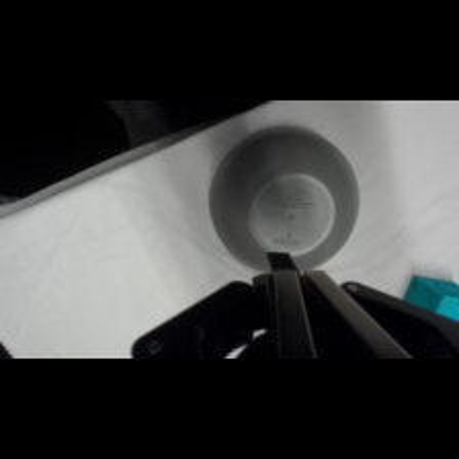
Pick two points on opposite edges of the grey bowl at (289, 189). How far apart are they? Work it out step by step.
True size ~ 15.7 cm
Opposite edges: (212, 198), (357, 198)
Size in the image = 357 - 212 = 145 px
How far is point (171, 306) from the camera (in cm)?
34.2
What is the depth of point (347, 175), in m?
0.259
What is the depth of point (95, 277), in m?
0.332
